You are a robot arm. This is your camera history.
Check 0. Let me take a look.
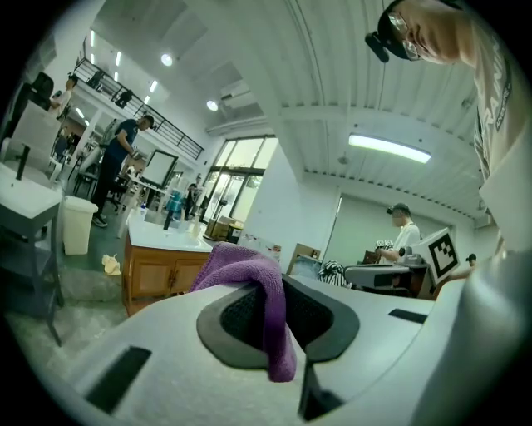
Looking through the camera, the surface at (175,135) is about 4.6 m away.
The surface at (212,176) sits 5.5 m from the camera.
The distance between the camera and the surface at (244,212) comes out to 4.3 m.
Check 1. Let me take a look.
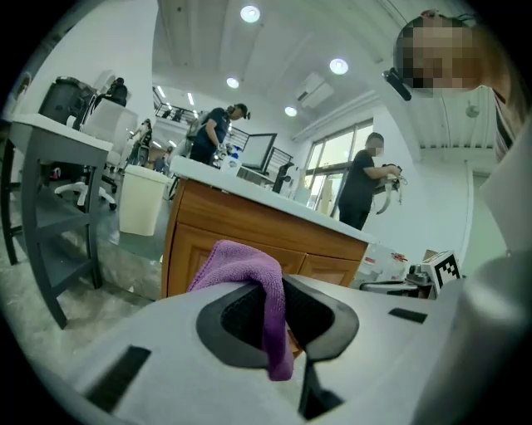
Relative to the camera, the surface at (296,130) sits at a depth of 6.1 m.
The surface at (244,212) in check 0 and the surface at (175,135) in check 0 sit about 5.2 m from each other.
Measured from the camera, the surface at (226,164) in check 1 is 0.5 m away.
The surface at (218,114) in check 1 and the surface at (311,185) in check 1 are 4.4 m apart.
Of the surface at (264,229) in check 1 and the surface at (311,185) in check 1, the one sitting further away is the surface at (311,185) in check 1.
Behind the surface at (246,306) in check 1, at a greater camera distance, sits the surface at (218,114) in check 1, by 1.2 m.
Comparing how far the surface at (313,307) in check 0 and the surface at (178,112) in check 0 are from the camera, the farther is the surface at (178,112) in check 0.
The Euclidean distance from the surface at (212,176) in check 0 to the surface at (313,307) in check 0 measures 6.3 m.
